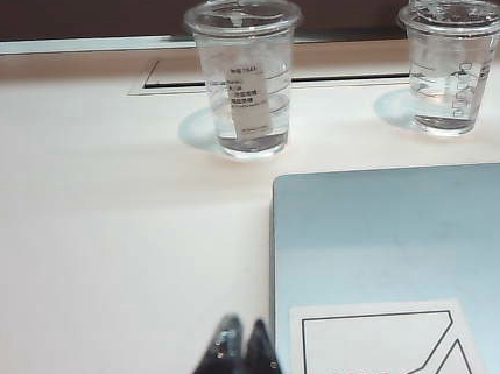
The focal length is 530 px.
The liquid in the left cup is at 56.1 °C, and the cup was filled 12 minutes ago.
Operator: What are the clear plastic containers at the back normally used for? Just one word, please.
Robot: Drinking
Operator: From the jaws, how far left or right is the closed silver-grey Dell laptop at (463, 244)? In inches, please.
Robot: right by 4.3 inches
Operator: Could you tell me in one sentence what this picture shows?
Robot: Two clear plastic cups with lids stand on a white table near a flat silvery-blue object with a sticker on it, with dark gripper tips at the bottom edge.
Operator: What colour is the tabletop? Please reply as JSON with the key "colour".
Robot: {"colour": "white"}
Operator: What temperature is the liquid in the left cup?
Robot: 56.1 °C
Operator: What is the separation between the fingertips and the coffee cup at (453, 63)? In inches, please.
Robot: approx. 15.4 inches
